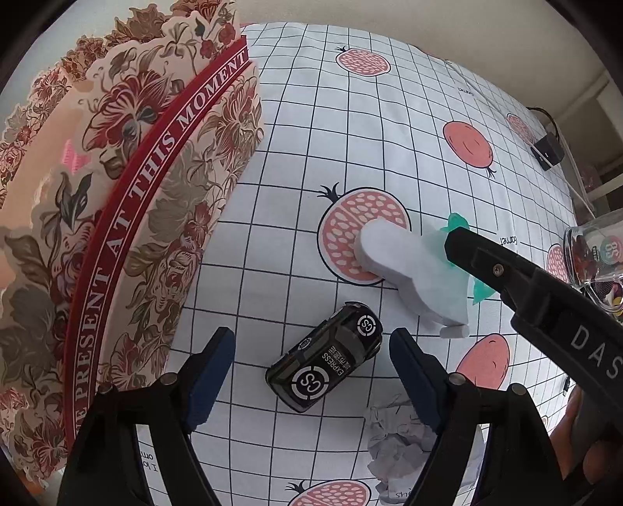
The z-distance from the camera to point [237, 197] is seventeen centimetres.
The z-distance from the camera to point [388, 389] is sixteen centimetres.
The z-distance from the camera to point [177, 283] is fourteen centimetres.
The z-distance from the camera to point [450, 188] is nineteen centimetres.
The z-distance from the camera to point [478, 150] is twenty-one centimetres.
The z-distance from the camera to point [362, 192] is eighteen centimetres.
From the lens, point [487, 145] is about twenty-one centimetres away.
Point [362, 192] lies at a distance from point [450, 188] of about nine centimetres.
